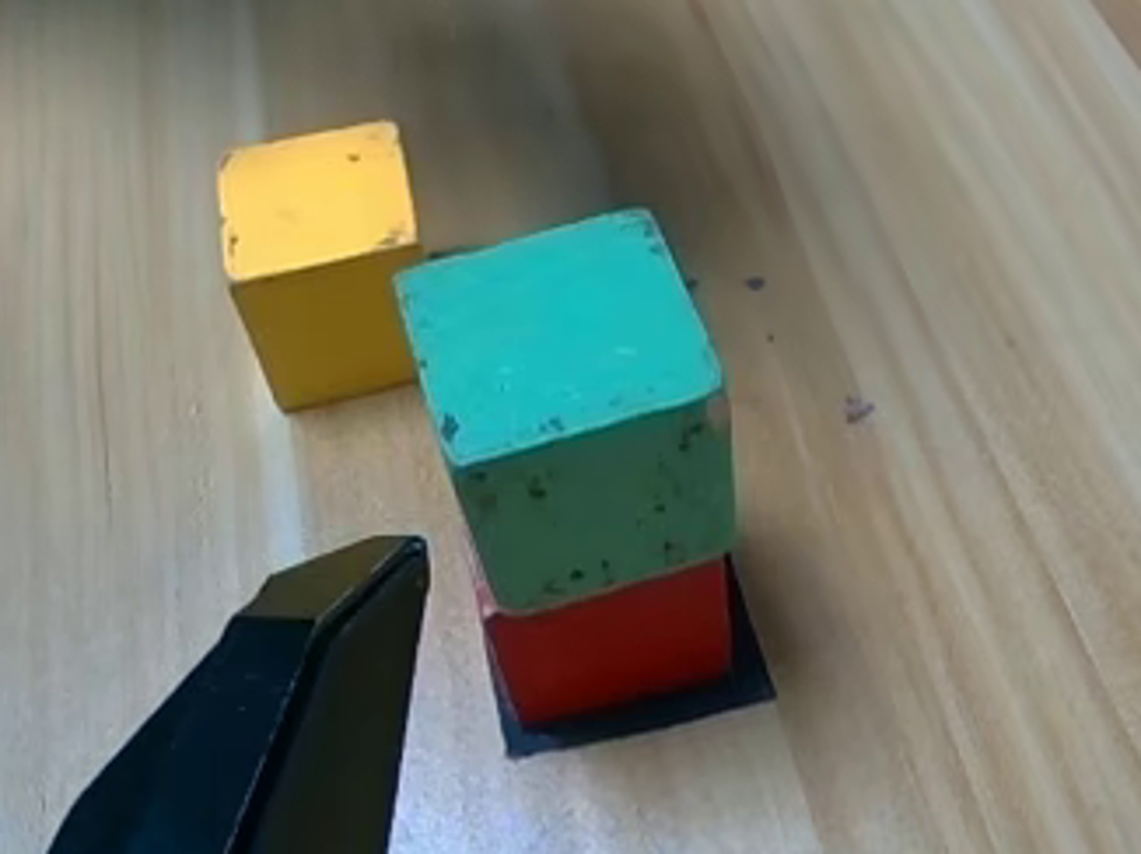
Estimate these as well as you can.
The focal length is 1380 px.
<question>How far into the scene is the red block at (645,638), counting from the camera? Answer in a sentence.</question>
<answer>I'd estimate 235 mm.</answer>
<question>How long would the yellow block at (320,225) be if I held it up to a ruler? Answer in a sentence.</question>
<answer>I'd guess 55 mm.</answer>
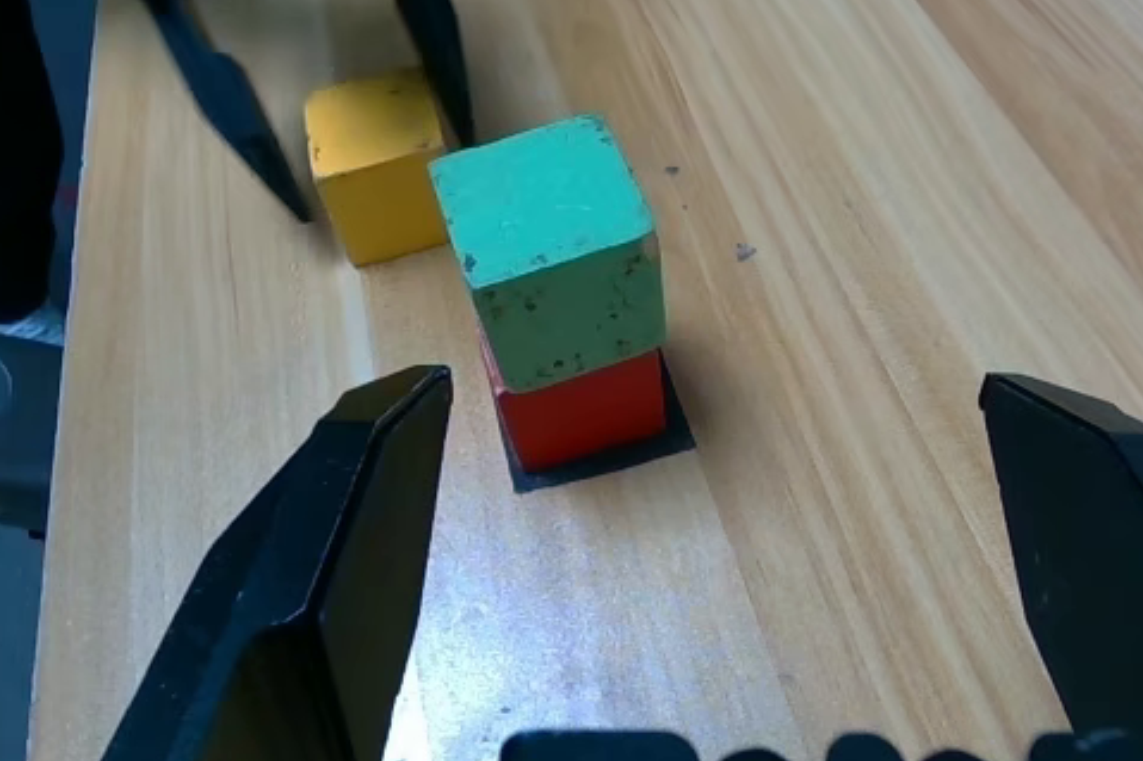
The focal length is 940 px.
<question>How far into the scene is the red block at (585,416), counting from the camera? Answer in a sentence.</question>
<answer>I'd estimate 236 mm.</answer>
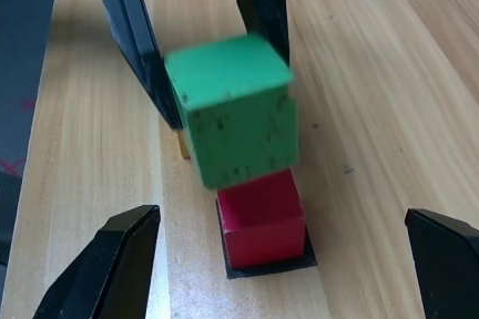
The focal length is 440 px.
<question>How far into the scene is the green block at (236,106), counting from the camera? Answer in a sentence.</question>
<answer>I'd estimate 156 mm.</answer>
